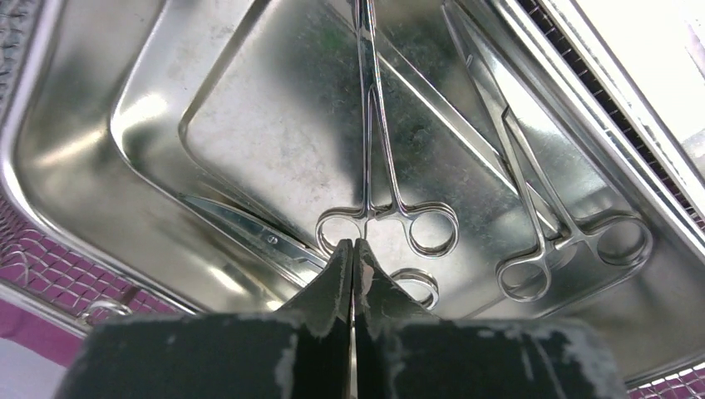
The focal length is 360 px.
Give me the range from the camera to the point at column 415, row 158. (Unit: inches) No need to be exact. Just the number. 6
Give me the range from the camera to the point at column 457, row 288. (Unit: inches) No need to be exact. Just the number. 7
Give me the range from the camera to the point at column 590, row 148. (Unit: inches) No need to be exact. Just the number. 5
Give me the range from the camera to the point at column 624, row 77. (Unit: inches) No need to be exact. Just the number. 3
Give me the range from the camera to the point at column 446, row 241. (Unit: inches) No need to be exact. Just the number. 7
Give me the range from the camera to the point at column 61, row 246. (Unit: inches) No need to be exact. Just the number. 5
